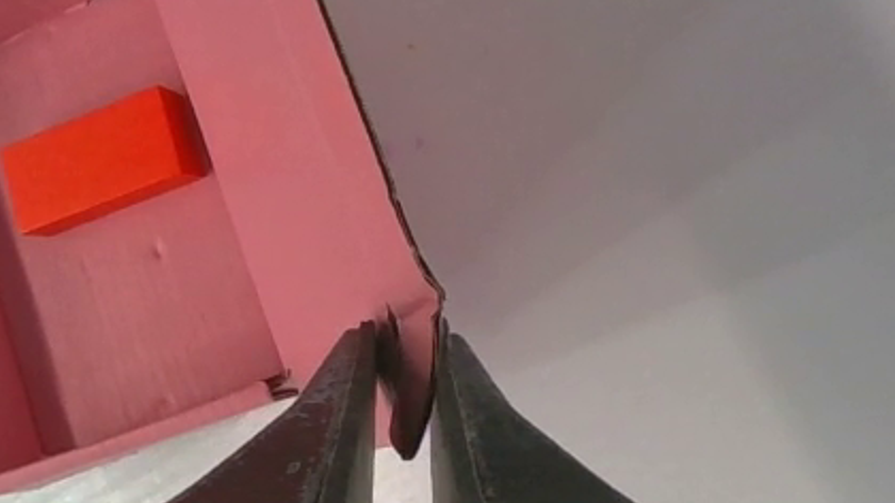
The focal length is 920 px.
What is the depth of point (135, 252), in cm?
23.9
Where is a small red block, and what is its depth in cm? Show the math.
Pixel: (114, 158)
Edges: (83, 115), (118, 207)
Apparent size = √((118 − 83)² + (207 − 115)²) = 98 px
True size ≈ 2.5 cm
Depth = focal length × true size ÷ apparent size = 920 × 2.5 ÷ 98 = 23.5 cm
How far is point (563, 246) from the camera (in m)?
0.212
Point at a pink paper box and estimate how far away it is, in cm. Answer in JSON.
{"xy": [124, 329], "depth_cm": 23.9}
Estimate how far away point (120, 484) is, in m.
0.259
